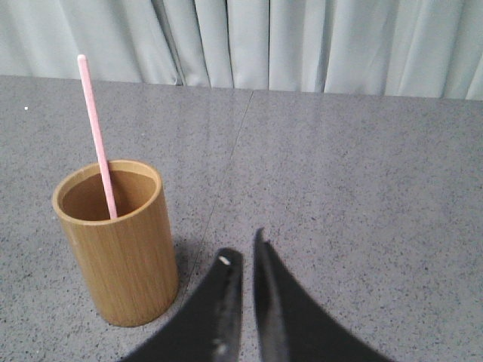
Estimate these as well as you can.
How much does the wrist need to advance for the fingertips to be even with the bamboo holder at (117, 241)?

~5.5in

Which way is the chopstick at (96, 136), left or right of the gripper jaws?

left

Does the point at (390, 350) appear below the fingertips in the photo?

yes

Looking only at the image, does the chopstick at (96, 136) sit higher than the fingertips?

yes

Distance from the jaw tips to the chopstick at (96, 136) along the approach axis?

~7.9in

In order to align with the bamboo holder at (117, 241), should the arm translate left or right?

left

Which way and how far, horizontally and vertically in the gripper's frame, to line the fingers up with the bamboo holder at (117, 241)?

3.7in left / 2.9in down

